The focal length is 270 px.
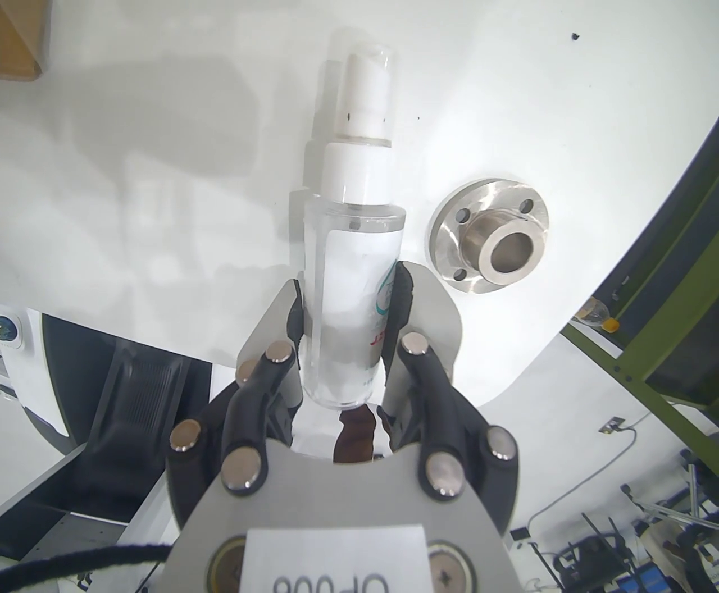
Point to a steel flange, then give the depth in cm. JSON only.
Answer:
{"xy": [489, 241], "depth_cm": 10.9}

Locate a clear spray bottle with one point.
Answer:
(354,241)

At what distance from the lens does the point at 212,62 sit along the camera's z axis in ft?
0.315

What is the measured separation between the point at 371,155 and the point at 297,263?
65 mm

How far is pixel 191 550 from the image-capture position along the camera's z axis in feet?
0.155

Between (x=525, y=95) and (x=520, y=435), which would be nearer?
(x=525, y=95)

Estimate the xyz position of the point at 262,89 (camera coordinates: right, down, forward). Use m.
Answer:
(-0.033, -0.077, 0.101)

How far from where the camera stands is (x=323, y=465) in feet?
0.198

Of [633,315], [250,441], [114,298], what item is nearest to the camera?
[250,441]

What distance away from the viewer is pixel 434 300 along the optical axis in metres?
0.100

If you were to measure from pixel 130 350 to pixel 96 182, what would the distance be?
58.4cm

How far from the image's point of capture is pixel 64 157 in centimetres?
10.7

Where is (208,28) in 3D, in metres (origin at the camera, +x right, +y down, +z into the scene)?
(-0.050, -0.095, 0.091)

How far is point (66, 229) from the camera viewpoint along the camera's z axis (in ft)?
0.401

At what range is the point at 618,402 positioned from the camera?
125.4cm

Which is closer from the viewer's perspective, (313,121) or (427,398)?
(427,398)

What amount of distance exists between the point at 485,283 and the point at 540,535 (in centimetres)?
301.5

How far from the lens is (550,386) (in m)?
1.135

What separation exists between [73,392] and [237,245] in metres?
0.663
